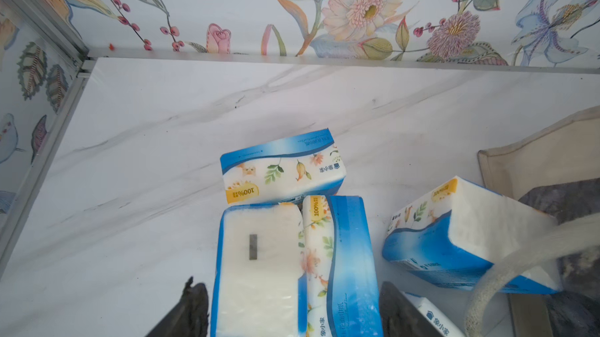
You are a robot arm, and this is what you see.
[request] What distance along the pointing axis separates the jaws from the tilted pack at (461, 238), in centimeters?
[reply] Estimated 7.7 cm.
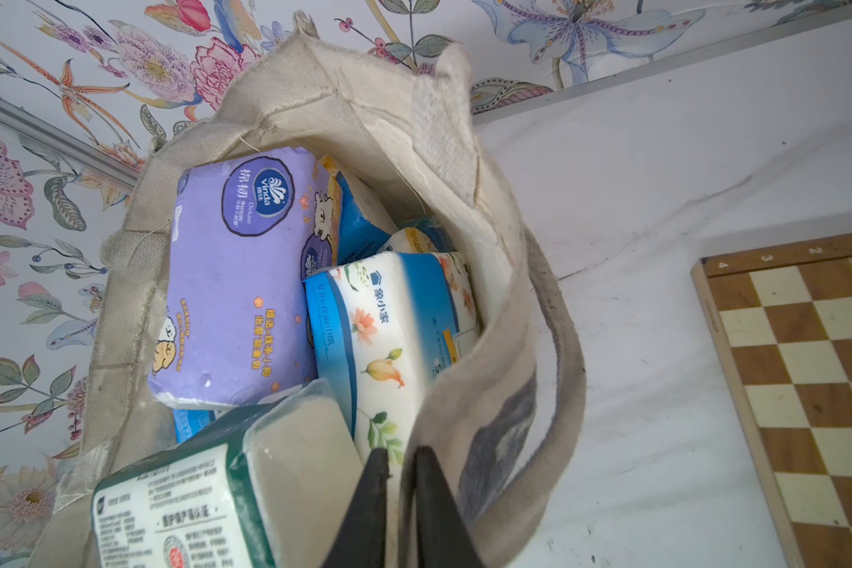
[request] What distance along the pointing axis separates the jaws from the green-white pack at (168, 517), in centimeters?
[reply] Estimated 1.6 cm.
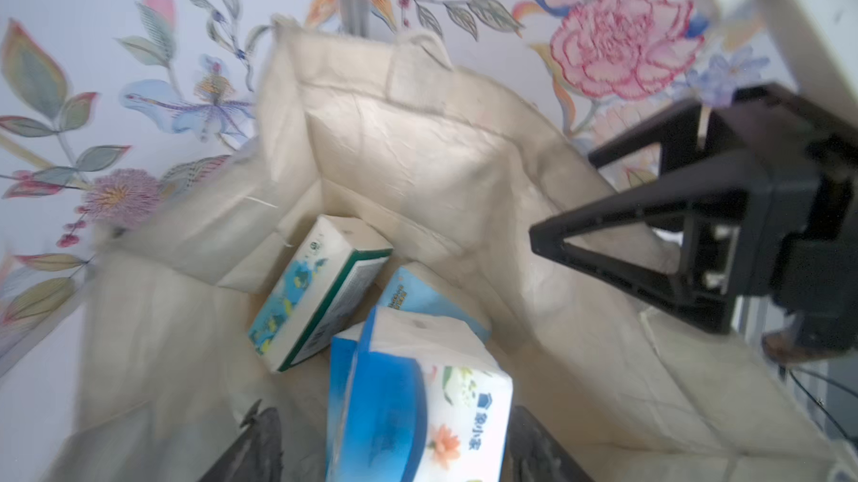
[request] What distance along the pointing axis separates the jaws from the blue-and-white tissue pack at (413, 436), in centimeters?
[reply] Estimated 1.6 cm.
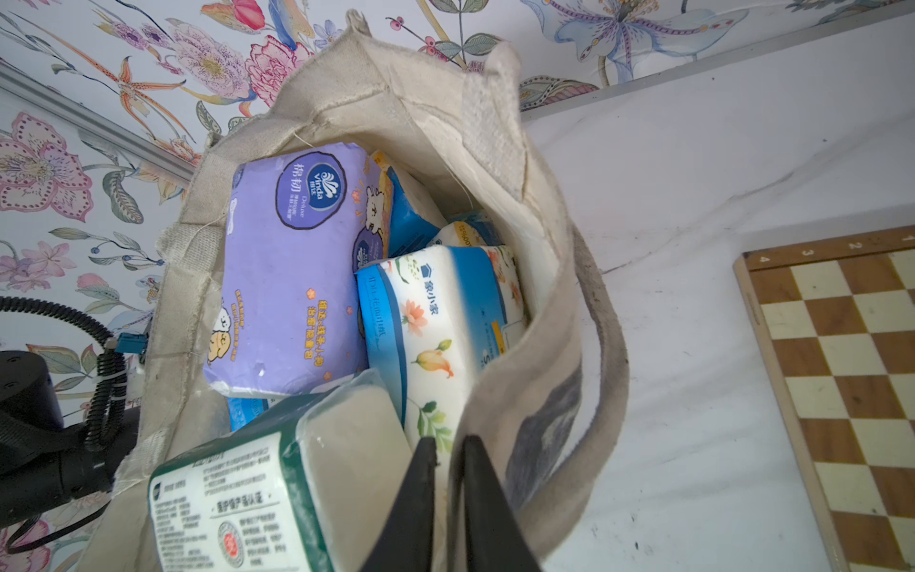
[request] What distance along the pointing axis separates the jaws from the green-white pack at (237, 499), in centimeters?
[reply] Estimated 0.9 cm.
